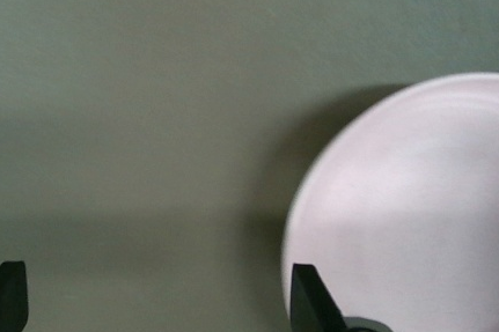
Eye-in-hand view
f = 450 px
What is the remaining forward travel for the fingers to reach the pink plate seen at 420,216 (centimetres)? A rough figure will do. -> 10 centimetres
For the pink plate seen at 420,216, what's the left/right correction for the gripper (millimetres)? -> Right: 148 millimetres
